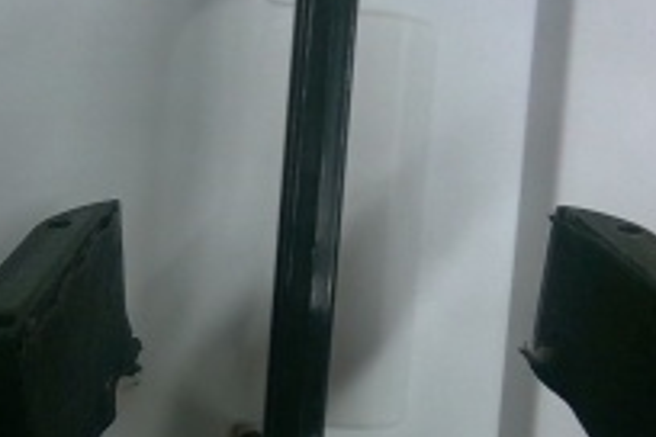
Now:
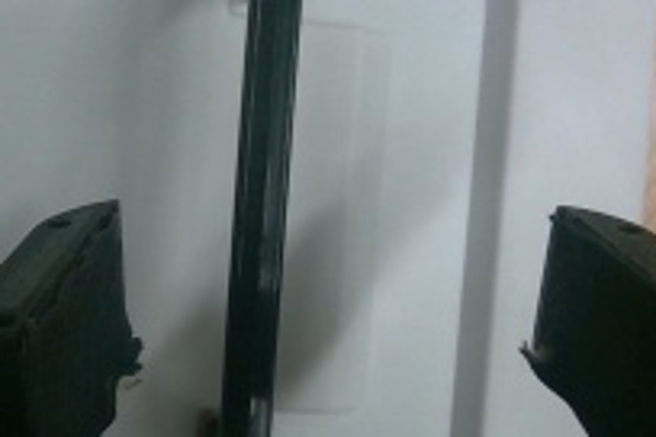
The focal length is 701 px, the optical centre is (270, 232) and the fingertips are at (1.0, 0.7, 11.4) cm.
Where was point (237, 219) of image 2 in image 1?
[284, 221]
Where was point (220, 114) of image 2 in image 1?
[255, 107]
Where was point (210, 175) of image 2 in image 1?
[245, 172]
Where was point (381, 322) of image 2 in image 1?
[424, 332]
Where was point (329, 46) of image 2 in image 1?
[371, 36]
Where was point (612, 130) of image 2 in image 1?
out of view
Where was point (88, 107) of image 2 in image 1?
[114, 101]
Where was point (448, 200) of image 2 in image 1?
[497, 201]
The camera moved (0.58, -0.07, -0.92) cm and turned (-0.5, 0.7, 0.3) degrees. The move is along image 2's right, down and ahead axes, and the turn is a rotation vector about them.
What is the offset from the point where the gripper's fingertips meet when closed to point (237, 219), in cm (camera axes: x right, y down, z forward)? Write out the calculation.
Same point in image 1: (284, 221)
Lens distortion: small
Corrected for the turn = (284, 221) rotated by (0.5, -0.7, -0.3) degrees = (275, 215)
Parallax in x = 275 − 237 = 38 px
Pixels from centre = 275 − 270 = 5 px
Depth = (focal length × move right − pixels from centre × move ahead) ÷ parallax = (701 × 0.58 − 5 × (-0.92)) ÷ 38 = (406.58 − (-4.6)) ÷ 38 = 411.18 ÷ 38 = 10.8 cm
Right of the camera = (x − centre x) × depth ÷ focal length = (237 − 270) × 10.8 ÷ 701 = -0.5 cm
Down from the camera = (y − centre y) × depth ÷ focal length = (219 − 232) × 10.8 ÷ 701 = -0.2 cm
From the fingertips = (right, down, depth) − fingertips = (-0.5, -0.2, 10.8) − (1.0, 0.7, 11.4) = (-1.5, -0.9, -0.6) cm
Is that point where the fingertips would close? maybe
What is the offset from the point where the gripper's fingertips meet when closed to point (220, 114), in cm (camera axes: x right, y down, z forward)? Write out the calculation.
Same point in image 1: (255, 107)
Lens distortion: small
Corrected for the turn = (255, 107) rotated by (0.5, -0.7, -0.3) degrees = (246, 101)
Parallax in x = 246 − 220 = 26 px
Pixels from centre = 246 − 270 = -24 px
Depth = (focal length × move right − pixels from centre × move ahead) ÷ parallax = (701 × 0.58 − (-24) × (-0.92)) ÷ 26 = (406.58 − 22.08) ÷ 26 = 384.5 ÷ 26 = 14.8 cm
Right of the camera = (x − centre x) × depth ÷ focal length = (220 − 270) × 14.8 ÷ 701 = -1.1 cm
Down from the camera = (y − centre y) × depth ÷ focal length = (114 − 232) × 14.8 ÷ 701 = -2.5 cm
From the fingertips = (right, down, depth) − fingertips = (-1.1, -2.5, 14.8) − (1.0, 0.7, 11.4) = (-2.1, -3.2, 3.4) cm
Is that point where the fingertips would close? no
